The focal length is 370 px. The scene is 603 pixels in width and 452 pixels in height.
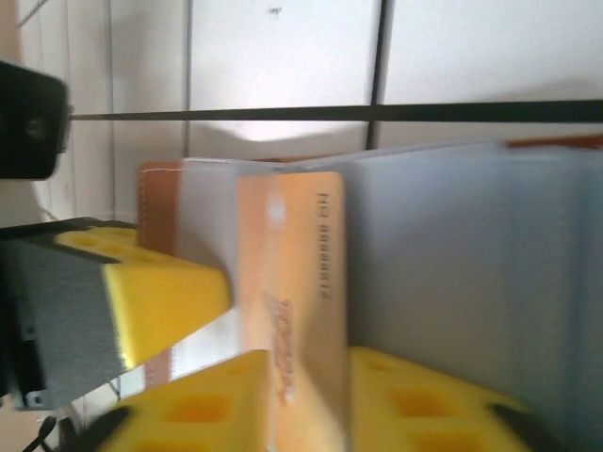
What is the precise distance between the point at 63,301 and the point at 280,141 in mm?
86

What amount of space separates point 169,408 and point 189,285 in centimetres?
6.0

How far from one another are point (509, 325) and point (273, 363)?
6.3 cm

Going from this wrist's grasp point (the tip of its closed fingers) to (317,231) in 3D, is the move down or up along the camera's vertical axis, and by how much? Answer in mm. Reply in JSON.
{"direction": "up", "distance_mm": 34}

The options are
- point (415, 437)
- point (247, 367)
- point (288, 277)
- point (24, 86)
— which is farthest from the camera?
point (24, 86)

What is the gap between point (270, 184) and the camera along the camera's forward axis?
104mm

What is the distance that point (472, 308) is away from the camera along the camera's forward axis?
73 mm

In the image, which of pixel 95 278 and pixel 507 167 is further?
pixel 95 278

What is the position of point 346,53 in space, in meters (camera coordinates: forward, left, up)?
(0.099, -0.012, 0.047)

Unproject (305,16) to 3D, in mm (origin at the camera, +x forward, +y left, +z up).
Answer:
(108, -1, 62)

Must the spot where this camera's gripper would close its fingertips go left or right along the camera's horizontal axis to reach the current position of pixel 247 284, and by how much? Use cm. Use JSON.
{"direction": "left", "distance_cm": 1.9}

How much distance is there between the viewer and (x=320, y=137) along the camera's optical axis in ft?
0.35

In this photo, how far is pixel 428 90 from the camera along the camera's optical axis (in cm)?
8.3

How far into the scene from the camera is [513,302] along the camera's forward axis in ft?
0.22

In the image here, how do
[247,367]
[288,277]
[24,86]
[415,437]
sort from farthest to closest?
[24,86] → [288,277] → [247,367] → [415,437]

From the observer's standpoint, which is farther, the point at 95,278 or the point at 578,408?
the point at 95,278

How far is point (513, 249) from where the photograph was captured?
67 millimetres

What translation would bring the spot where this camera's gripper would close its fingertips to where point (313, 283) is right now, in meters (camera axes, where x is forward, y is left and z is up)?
(0.002, -0.001, 0.021)

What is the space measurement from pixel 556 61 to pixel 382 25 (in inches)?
1.60

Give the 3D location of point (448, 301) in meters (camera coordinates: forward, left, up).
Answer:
(0.076, -0.030, -0.015)

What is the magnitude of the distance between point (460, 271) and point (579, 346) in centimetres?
2.2

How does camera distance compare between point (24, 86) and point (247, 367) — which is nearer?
point (247, 367)

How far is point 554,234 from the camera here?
0.06 meters

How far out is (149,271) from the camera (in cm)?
11.7

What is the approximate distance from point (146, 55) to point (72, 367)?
150 millimetres

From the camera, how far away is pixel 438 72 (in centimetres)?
8.1

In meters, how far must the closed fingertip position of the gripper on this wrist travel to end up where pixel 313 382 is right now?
0.006
